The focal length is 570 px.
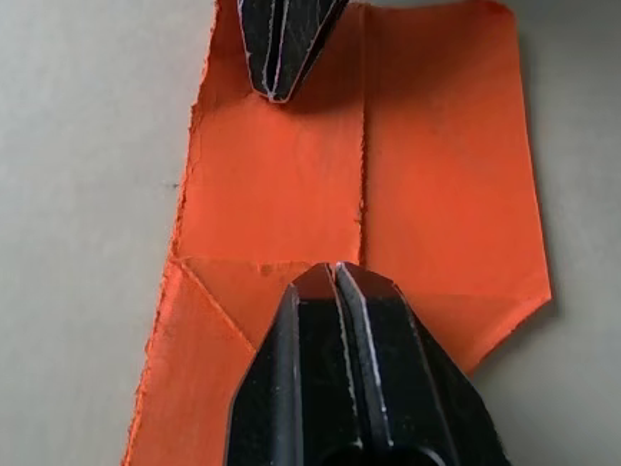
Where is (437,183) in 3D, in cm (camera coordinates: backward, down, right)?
(-11.6, -1.0, 2.6)

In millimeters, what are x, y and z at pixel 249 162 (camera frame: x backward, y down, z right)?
(-118, -15, -13)

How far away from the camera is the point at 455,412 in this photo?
0.064 metres

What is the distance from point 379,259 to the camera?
10.8cm

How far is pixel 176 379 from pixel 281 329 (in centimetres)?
3.2

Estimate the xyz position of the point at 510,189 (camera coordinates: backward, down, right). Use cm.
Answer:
(-11.6, -0.9, 4.0)

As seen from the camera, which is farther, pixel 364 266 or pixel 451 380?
pixel 364 266

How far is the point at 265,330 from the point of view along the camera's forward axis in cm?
9.9

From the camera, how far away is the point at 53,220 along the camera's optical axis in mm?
114

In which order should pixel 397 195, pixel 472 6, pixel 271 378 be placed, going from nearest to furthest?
pixel 271 378 → pixel 397 195 → pixel 472 6

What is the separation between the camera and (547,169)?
119 mm

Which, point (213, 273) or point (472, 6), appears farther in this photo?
point (472, 6)

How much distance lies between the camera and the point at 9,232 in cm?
11.3

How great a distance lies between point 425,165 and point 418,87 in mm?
21

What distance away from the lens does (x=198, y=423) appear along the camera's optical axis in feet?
0.300

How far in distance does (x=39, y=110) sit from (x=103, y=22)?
0.031 m

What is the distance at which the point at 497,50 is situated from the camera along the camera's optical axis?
13.3 cm

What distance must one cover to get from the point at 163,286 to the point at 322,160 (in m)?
0.041

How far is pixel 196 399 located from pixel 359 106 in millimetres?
71

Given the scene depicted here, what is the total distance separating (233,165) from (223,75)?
0.085ft

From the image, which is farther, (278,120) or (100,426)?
(278,120)

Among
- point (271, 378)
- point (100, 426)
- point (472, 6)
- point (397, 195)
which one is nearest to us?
point (271, 378)

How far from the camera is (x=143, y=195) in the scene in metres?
0.116
